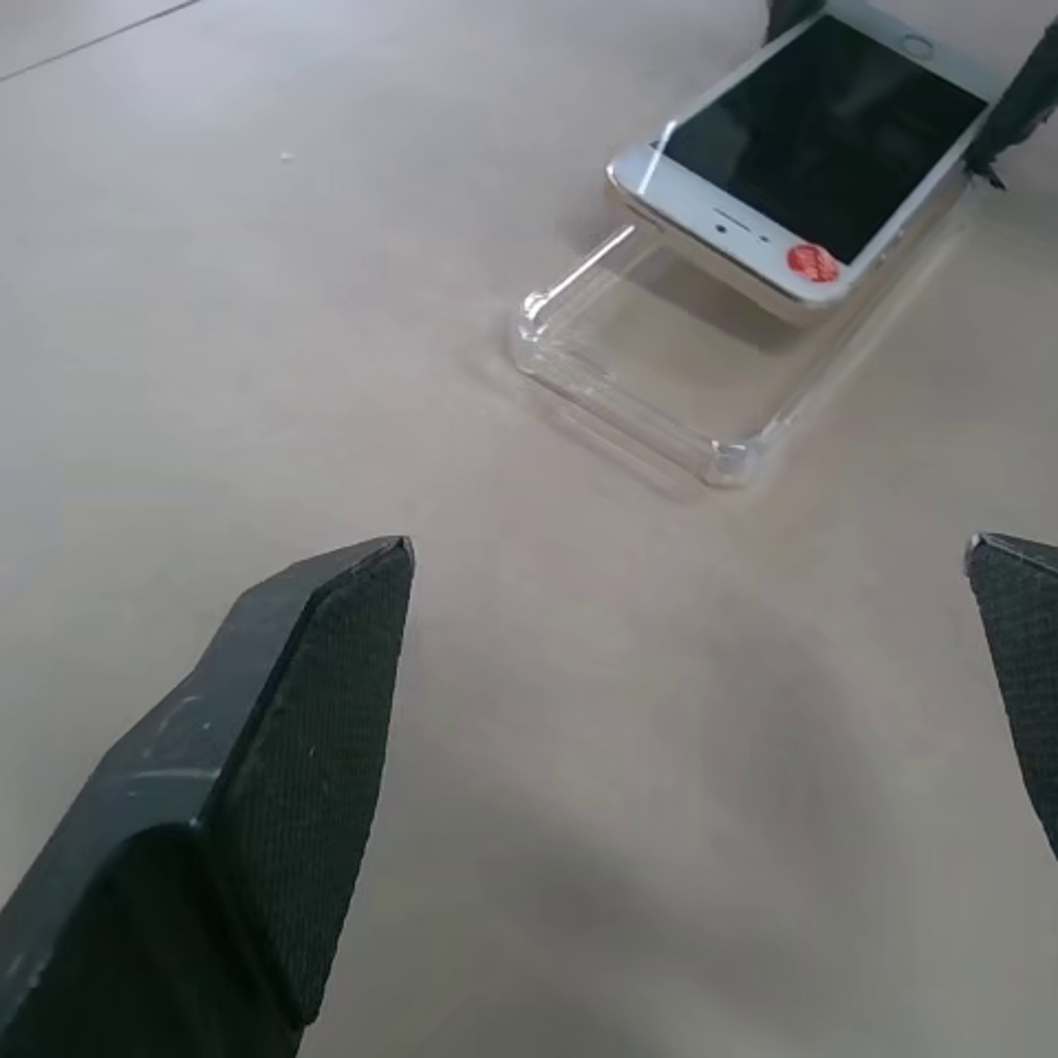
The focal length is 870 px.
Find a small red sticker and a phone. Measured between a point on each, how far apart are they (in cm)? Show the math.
Small red sticker: pixel (810, 258), depth ≈ 17.9 cm
Phone: pixel (732, 197), depth ≈ 18.6 cm
Difference in the image plane ≈ 2.2 cm
Depth difference = 18.6 - 17.9 = 0.7 cm
Total distance = sqrt(difference in the image plane^2 + depth difference^2) = sqrt(2.2^2 + 0.7^2) = 2.3 cm
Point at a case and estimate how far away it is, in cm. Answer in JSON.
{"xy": [640, 336], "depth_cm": 17.8}
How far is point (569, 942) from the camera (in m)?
0.109
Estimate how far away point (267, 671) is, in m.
0.066
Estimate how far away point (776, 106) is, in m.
0.206
